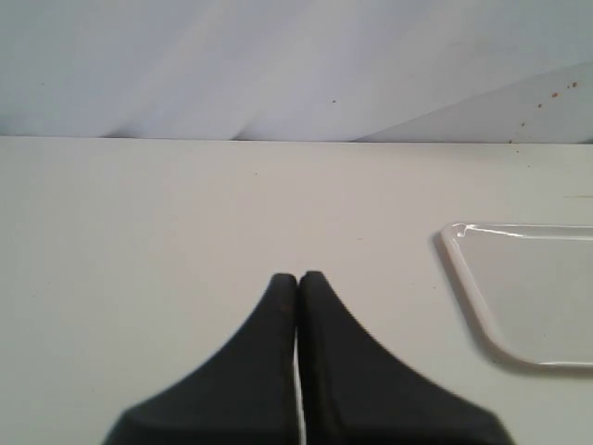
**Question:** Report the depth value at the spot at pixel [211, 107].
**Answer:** 709 millimetres

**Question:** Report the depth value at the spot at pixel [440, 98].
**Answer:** 708 millimetres

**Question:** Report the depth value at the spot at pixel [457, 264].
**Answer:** 469 millimetres

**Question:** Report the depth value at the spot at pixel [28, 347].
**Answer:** 376 millimetres

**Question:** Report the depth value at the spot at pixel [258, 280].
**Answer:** 444 millimetres

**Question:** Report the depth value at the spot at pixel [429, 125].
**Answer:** 733 millimetres

